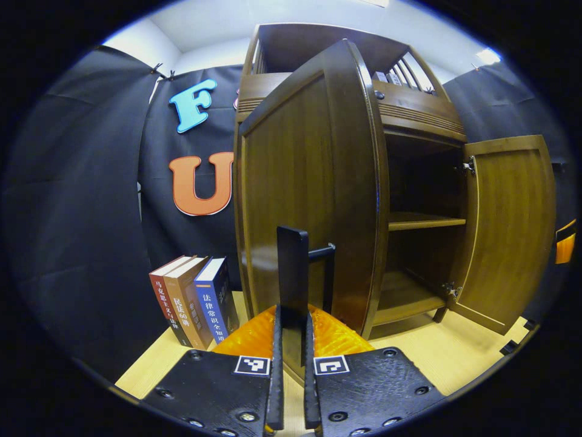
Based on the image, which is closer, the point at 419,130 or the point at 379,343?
the point at 419,130

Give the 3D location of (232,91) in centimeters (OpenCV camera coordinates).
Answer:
(-28.2, -68.6, 70.7)

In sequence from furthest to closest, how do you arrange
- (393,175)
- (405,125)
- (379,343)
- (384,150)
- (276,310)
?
(393,175) → (379,343) → (405,125) → (276,310) → (384,150)

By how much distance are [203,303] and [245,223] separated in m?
0.208

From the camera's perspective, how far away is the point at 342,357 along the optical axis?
0.060 m

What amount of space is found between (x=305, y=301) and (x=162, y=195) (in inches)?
33.54

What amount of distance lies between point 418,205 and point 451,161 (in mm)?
236

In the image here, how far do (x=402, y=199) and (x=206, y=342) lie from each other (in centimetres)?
83.8

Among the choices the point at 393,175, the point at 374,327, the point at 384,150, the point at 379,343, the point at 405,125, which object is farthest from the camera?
the point at 393,175

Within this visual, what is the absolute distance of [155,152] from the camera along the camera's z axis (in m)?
0.685

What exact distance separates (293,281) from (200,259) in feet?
1.351

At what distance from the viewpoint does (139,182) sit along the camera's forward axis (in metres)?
0.682

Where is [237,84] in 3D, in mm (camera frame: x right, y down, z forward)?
(-265, -743, 704)

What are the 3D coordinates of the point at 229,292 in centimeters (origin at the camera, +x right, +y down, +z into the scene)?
(-16.2, 21.8, 45.7)

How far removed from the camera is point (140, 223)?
0.656 metres

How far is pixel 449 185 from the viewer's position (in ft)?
1.266

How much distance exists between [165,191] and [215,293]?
0.632 m

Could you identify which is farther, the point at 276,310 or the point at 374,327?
the point at 374,327

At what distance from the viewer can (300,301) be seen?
109mm

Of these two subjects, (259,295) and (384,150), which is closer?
(384,150)

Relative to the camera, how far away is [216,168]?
2.407 feet

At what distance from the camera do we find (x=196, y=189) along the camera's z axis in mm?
734

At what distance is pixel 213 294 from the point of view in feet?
1.069
